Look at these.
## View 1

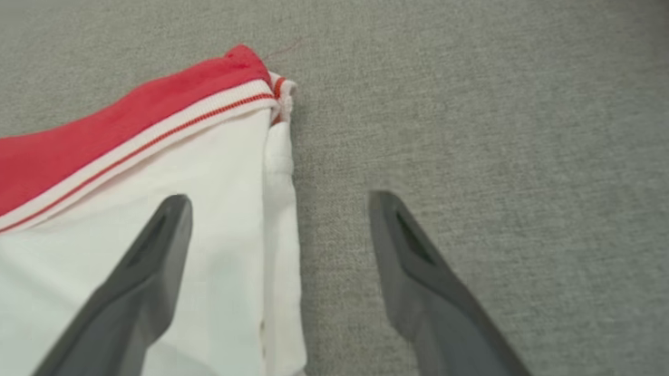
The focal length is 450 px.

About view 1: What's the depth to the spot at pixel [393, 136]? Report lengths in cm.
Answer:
16.4 centimetres
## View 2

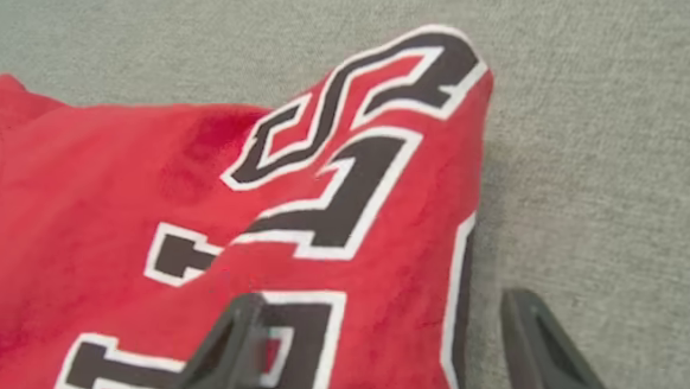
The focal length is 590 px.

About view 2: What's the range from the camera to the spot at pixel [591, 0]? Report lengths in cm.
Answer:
17.6 centimetres
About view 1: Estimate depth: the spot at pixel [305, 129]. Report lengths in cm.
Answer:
17.1 centimetres
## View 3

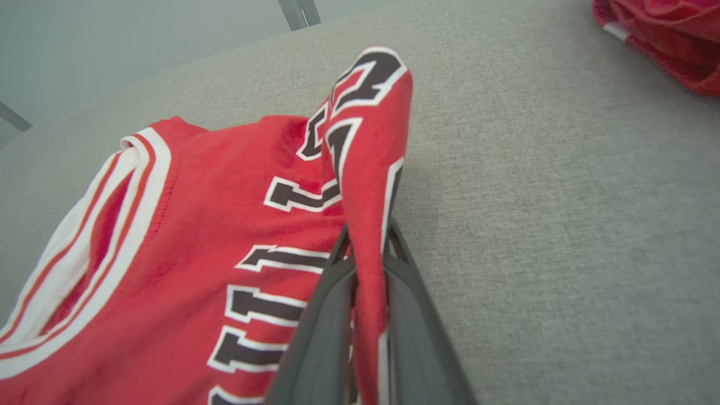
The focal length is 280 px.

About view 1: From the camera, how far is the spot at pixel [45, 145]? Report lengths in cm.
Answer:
17.2 centimetres
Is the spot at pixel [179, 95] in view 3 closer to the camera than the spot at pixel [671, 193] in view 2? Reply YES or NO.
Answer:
NO
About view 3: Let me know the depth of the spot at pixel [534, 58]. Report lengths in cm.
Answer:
17.6 centimetres
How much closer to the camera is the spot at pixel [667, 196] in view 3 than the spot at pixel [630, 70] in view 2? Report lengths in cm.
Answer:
4.1 centimetres
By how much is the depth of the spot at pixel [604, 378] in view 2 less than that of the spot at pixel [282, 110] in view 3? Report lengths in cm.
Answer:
10.3 centimetres
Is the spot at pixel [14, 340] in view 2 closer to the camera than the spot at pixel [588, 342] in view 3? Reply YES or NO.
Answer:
NO
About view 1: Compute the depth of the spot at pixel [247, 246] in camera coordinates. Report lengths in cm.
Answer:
13.6 centimetres
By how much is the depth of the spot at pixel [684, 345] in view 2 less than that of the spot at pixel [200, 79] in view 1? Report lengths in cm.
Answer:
6.9 centimetres
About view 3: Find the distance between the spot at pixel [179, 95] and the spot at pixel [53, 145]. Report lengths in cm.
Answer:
19.2 centimetres
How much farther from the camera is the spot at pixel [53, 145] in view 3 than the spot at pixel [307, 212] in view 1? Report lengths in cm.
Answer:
16.6 centimetres
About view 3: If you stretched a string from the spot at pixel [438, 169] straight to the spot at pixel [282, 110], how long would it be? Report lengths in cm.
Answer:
13.0 centimetres
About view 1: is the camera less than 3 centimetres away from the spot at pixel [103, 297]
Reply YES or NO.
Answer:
NO
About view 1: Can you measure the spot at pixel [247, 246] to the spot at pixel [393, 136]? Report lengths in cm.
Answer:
6.6 centimetres
